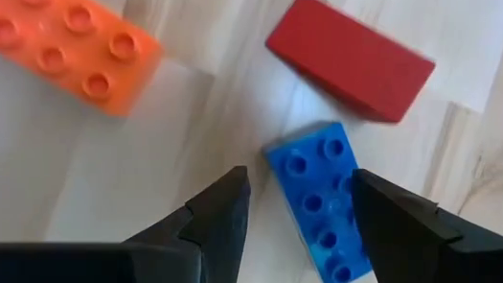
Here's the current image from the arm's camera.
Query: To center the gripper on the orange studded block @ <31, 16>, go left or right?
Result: left
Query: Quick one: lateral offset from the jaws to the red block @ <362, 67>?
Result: right by 2.6 centimeters
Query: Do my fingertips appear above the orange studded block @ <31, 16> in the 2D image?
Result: no
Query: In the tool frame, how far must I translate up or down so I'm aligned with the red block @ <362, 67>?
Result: up by 3.4 centimeters
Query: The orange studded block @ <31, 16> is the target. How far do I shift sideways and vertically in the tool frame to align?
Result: left by 9.3 centimeters, up by 5.4 centimeters
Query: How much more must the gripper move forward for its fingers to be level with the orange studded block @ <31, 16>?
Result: roughly 1.5 centimeters
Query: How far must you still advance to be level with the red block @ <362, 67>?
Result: roughly 3.6 centimeters
